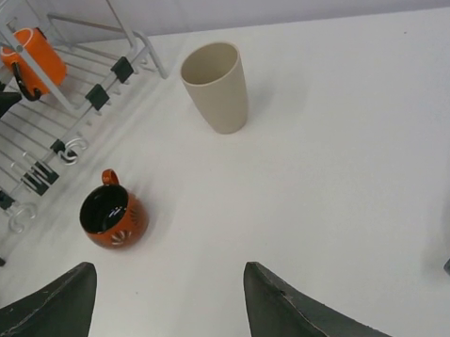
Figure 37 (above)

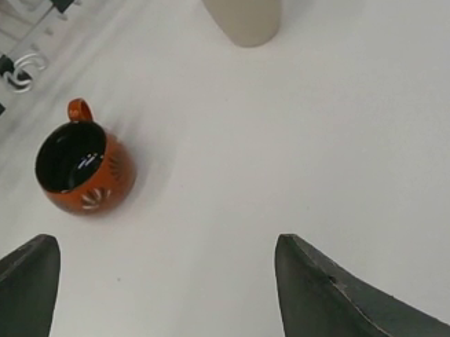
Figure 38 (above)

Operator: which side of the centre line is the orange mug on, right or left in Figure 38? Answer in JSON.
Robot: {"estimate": "left"}
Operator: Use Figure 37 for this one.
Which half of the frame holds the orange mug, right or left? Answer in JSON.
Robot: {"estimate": "left"}
